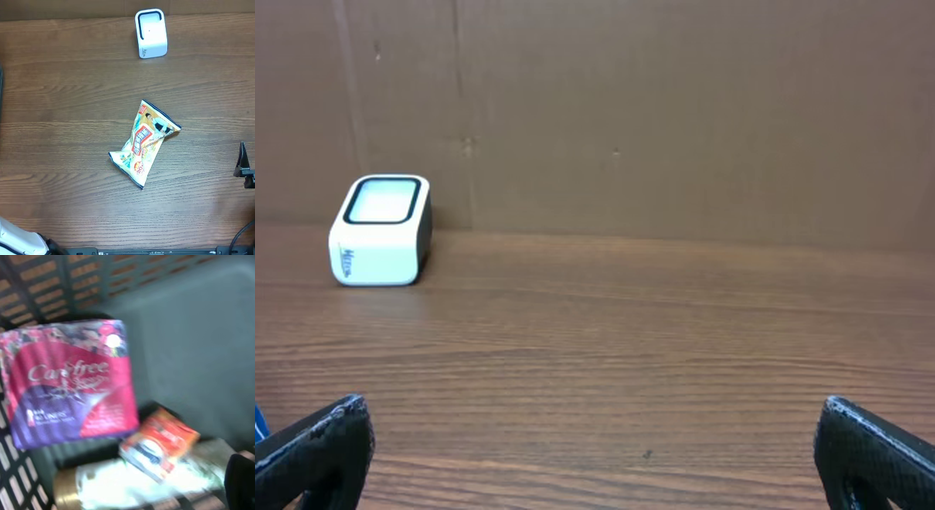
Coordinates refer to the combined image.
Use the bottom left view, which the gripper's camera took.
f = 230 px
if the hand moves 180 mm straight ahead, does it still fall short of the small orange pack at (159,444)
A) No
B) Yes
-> A
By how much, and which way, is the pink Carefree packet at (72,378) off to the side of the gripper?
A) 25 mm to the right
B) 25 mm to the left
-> B
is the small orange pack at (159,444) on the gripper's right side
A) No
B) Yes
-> B
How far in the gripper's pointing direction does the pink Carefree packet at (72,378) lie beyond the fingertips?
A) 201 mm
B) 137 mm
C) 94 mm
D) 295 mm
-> B
